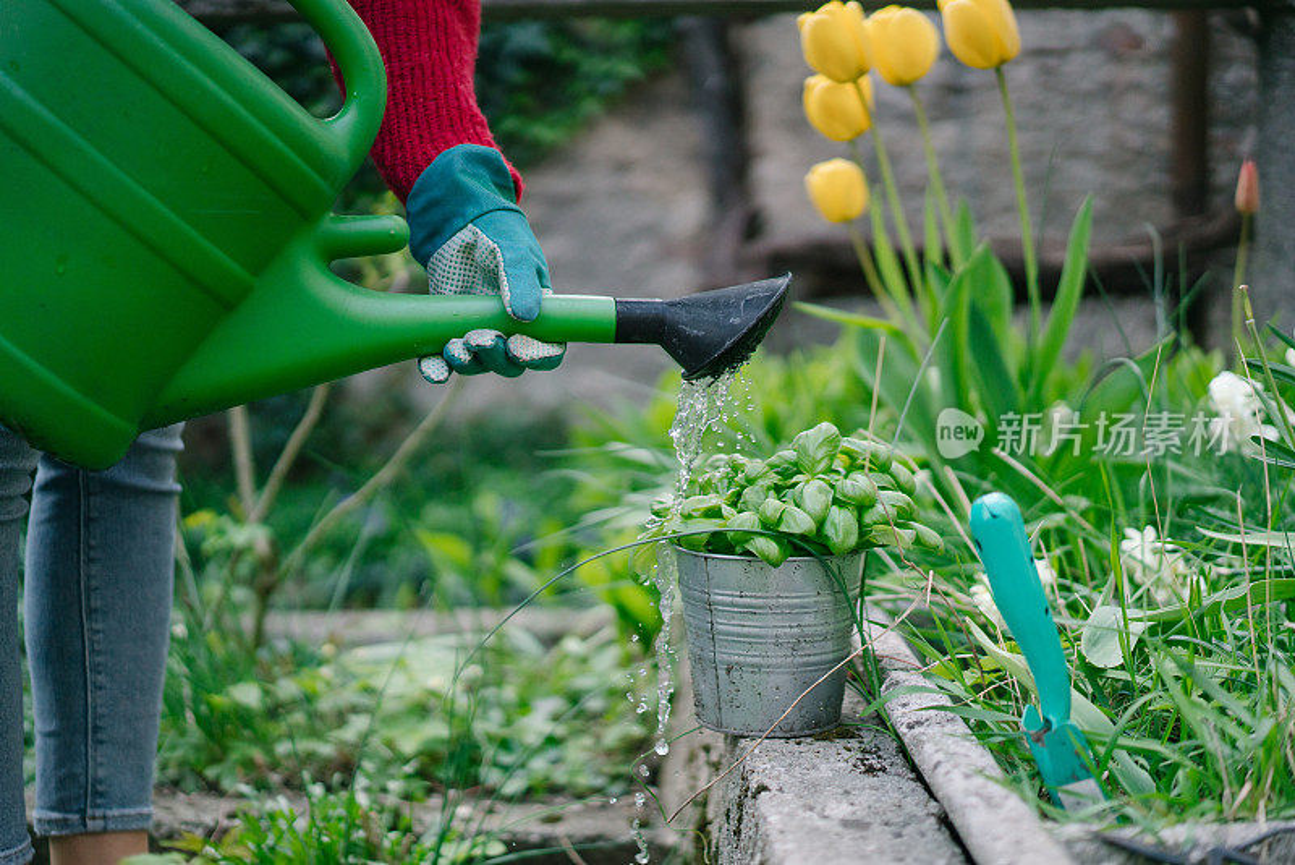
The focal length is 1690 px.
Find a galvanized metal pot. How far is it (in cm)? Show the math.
Pixel: (768, 640)
Opposite edges: (747, 556), (790, 736)
Span in the image = √((790 − 747)² + (736 − 556)²) = 185 px
Physical span ≈ 13.2 cm
Depth = focal length × physical span / span in the image = 1690 × 13.2 / 185 = 120.6 cm
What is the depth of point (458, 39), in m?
1.256
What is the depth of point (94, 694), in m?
1.295
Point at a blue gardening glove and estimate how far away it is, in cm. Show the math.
Pixel: (479, 259)
Opposite edges: (454, 148), (505, 374)
Span in the image = √((505 − 454)² + (374 − 148)²) = 232 px
Physical span ≈ 16.4 cm
Depth = focal length × physical span / span in the image = 1690 × 16.4 / 232 = 119.5 cm
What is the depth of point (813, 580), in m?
1.201
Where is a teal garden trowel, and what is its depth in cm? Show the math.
Pixel: (1036, 648)
Opposite edges: (991, 493), (1078, 807)
Span in the image = √((1078 − 991)² + (807 − 493)²) = 326 px
Physical span ≈ 20.1 cm
Depth = focal length × physical span / span in the image = 1690 × 20.1 / 326 = 104.2 cm
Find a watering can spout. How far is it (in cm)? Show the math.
Pixel: (411, 324)
Opposite edges: (174, 378), (781, 305)
Span in the image = √((781 − 174)² + (378 − 305)²) = 611 px
Physical span ≈ 40.7 cm
Depth = focal length × physical span / span in the image = 1690 × 40.7 / 611 = 112.6 cm
